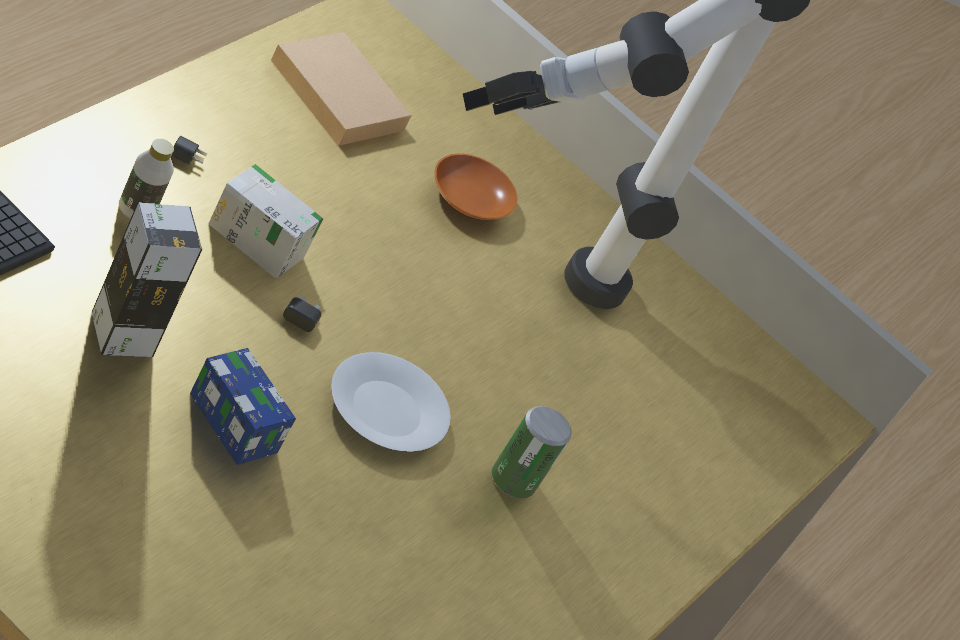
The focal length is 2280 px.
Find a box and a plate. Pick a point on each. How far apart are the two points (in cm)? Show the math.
Box: at (265, 221), depth ≈ 308.8 cm
Plate: at (390, 401), depth ≈ 305.1 cm
Gap across the image ≈ 29.7 cm
Depth gap = 308.8 - 305.1 = 3.7 cm
Straight-line distance = √(gap across the image² + depth gap²) = √(29.7² + 3.7²) = 29.9 cm
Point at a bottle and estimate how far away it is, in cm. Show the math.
Location: (148, 177)
Edge pixels: (131, 172), (166, 186)
Apparent size = √((166 - 131)² + (186 - 172)²) = 38 px
True size ≈ 5.0 cm
Depth = focal length · true size / apparent size = 2280 · 5.0 / 38 = 300.0 cm
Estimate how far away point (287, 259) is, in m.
3.109
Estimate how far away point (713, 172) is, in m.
5.006
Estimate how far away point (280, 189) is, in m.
3.128
